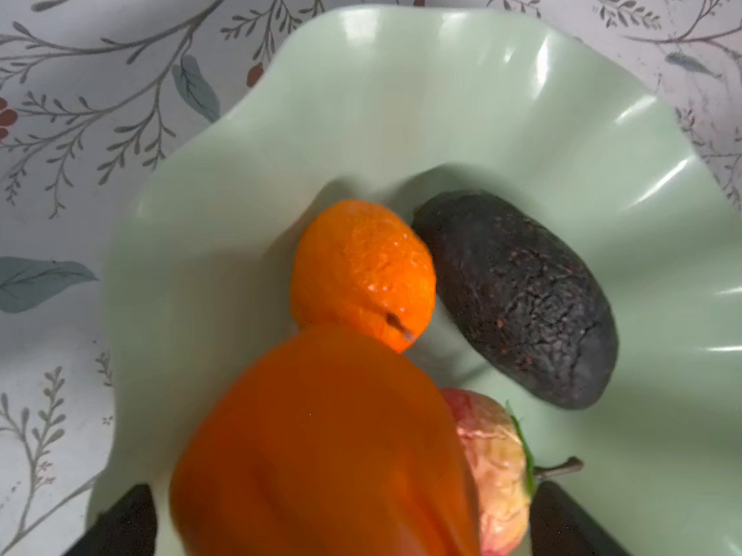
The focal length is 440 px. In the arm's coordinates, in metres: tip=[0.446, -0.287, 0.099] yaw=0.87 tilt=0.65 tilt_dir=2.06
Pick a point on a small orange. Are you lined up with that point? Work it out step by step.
Small orange: pixel (361, 283)
Spot straight below the gripper: (280, 425)
Error right in the picture ~ 0.015 m
Error up in the picture ~ 0.047 m
Picture right, in the arm's axes = (cos(yaw), sin(yaw)) = (cos(0.87), sin(0.87)) = (0.645, 0.764)
Picture up, in the arm's axes = (-sin(yaw), cos(yaw)) = (-0.764, 0.645)
Move = error right * picture right + error up * picture up = 0.015 * (0.645, 0.764) + 0.047 * (-0.764, 0.645) = (-0.026, 0.042) m
Target = tip + move = (0.446, -0.287) + (-0.026, 0.042) = (0.420, -0.245) m
Length of the move = sqrt((-0.026)**2 + 0.042**2) = 0.049 m
Lined up (within 0.02 m)? 0.049 >= 0.02, so no
